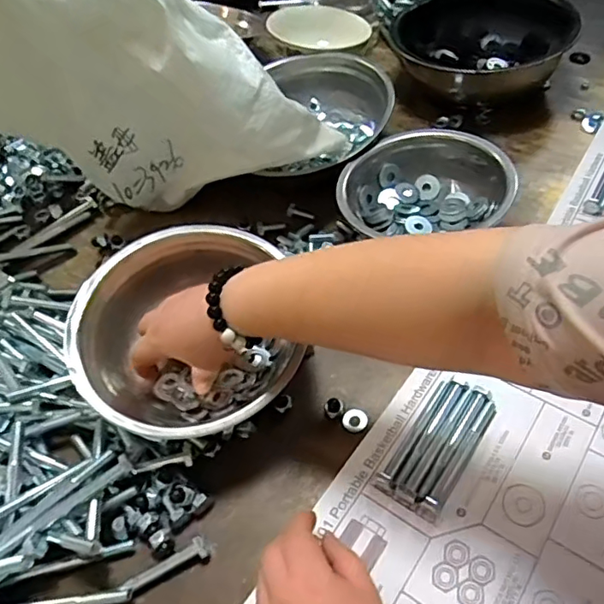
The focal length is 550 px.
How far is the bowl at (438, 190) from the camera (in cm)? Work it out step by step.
Edges: (335, 189), (518, 175)
Real size ≈ 19.3 cm
Size in the image = √((518 − 335)² + (189 − 175)²) = 184 px
Depth = focal length × real size ÷ size in the image = 550 × 19.3 ÷ 184 = 57.7 cm
